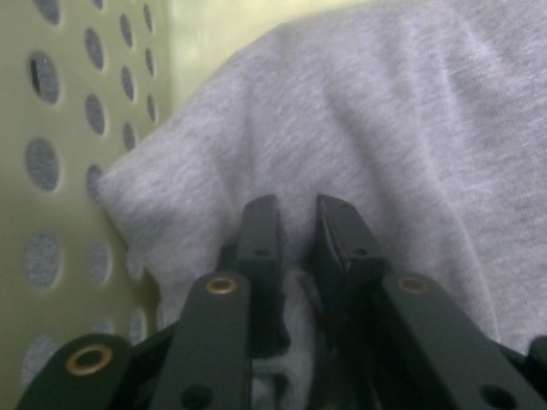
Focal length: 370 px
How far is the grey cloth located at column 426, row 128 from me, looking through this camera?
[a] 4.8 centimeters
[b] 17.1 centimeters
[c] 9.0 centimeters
c
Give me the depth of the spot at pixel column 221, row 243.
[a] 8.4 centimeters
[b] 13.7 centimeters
a
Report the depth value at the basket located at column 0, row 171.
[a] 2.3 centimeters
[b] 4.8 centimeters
b
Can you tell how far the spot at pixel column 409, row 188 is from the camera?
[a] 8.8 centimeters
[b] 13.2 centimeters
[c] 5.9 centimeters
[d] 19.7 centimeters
a
